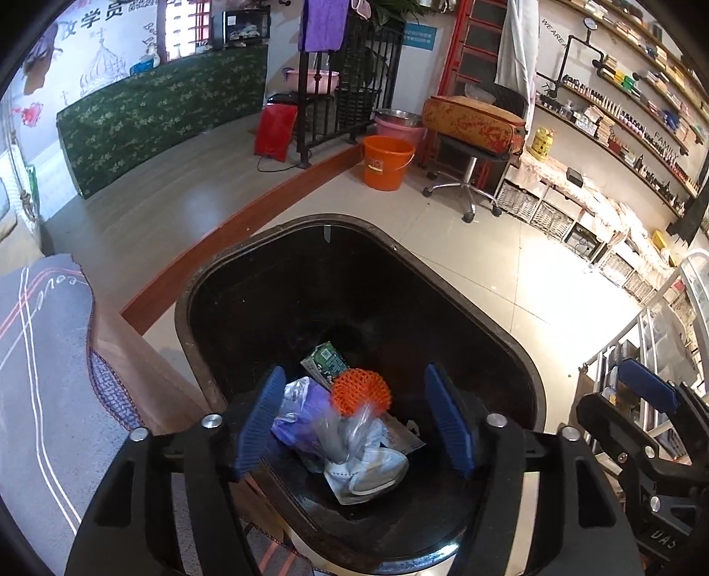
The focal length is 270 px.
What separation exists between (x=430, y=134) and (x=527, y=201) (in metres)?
0.746

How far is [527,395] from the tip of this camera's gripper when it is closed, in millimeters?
145

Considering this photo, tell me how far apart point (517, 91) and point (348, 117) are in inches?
41.59

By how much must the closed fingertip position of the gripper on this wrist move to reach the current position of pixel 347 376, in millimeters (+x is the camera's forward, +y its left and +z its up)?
(245, 12, -76)

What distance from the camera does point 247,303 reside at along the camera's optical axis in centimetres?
26.6

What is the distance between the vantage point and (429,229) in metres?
1.240

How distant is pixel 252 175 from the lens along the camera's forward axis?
1.179 m

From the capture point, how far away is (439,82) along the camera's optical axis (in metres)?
1.227

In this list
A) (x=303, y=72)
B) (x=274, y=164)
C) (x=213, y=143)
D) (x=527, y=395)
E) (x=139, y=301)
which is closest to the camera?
(x=527, y=395)

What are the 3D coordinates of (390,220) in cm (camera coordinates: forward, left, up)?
(125.3, -16.2, 36.8)

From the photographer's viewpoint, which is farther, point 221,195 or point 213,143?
point 213,143

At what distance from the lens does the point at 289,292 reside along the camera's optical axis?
0.994ft

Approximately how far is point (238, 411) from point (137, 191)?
167.4cm

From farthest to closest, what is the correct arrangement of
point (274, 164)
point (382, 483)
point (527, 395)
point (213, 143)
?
1. point (213, 143)
2. point (274, 164)
3. point (382, 483)
4. point (527, 395)

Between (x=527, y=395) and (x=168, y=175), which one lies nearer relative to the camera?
(x=527, y=395)

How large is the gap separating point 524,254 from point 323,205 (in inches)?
42.33

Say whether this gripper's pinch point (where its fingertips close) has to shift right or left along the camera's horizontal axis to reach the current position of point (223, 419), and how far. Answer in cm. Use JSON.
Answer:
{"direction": "left", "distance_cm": 4.1}

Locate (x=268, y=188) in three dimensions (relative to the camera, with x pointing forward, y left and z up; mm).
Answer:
(1113, 395, 495)

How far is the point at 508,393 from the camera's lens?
0.193m

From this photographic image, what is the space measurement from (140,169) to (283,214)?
48.29 inches

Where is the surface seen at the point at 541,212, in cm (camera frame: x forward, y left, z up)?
(133.3, -113.9, 52.9)

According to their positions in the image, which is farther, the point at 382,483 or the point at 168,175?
the point at 168,175

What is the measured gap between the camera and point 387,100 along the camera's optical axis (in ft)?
5.266

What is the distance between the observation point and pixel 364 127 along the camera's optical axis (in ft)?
5.127

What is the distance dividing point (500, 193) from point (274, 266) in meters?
1.619

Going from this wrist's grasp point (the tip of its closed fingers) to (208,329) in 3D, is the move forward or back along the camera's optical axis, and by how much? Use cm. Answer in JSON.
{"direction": "forward", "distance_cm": 7.7}

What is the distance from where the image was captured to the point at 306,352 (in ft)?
1.310
